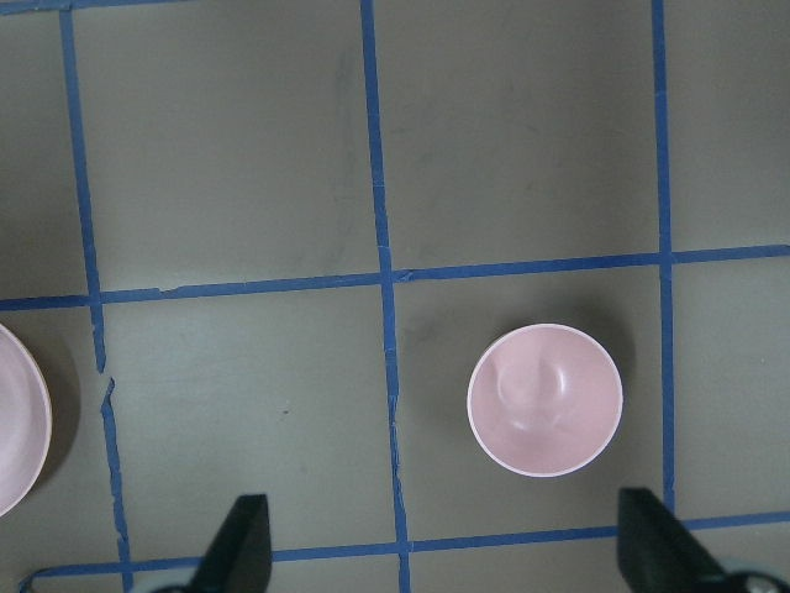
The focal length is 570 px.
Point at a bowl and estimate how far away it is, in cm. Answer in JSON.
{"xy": [544, 398], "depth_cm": 48.0}
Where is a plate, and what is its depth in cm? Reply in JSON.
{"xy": [26, 410], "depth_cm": 47.6}
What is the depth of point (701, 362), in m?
0.49
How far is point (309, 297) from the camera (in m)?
0.48
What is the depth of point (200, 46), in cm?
45.3
